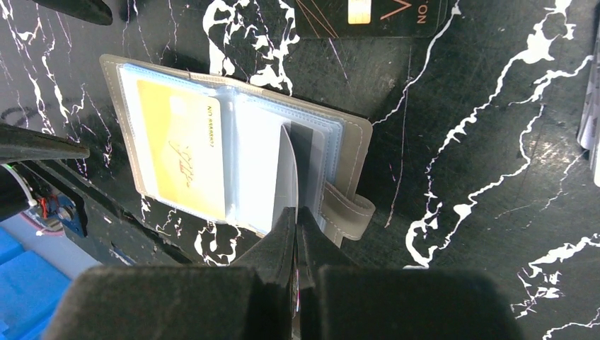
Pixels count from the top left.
### How much distance separates the camera from pixel x=129, y=72?
168 millimetres

### In the actual world, pixel x=377, y=250 is how far from pixel x=537, y=54?
115 millimetres

### how far pixel x=247, y=178 from pixel x=420, y=155
97 millimetres

### Straight-line distance, pixel x=129, y=72 to pixel x=397, y=234?
170 millimetres

### Measured from the camera, is pixel x=420, y=155 farther than pixel x=377, y=250?
No

### Tell me whether pixel x=397, y=234 is closer to the camera than pixel x=192, y=261.
Yes

